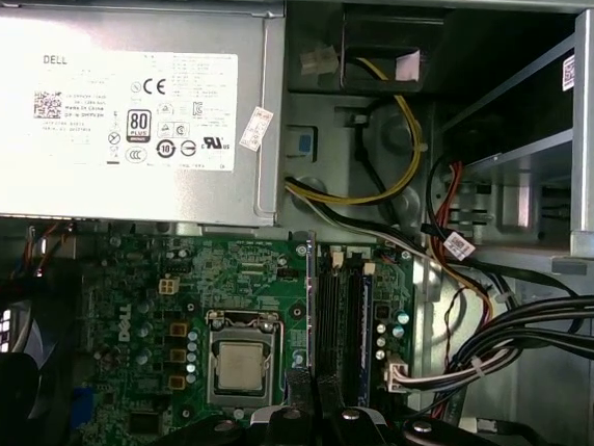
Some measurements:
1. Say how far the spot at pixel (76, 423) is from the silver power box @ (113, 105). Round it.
Measured point to point, the spot at pixel (76, 423) and the silver power box @ (113, 105) are 23cm apart.
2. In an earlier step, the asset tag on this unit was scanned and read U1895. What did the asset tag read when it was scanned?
The asset tag read U1895.
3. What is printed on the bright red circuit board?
The board is green, not red.
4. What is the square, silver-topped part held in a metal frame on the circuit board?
A CPU in its socket
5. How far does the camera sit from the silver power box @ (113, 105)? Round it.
The silver power box @ (113, 105) is at a depth of 15cm.
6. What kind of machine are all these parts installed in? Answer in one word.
Computer
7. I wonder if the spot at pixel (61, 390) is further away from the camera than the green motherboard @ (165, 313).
no
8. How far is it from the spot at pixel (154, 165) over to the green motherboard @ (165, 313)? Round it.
From the spot at pixel (154, 165) to the green motherboard @ (165, 313) it is 17cm.
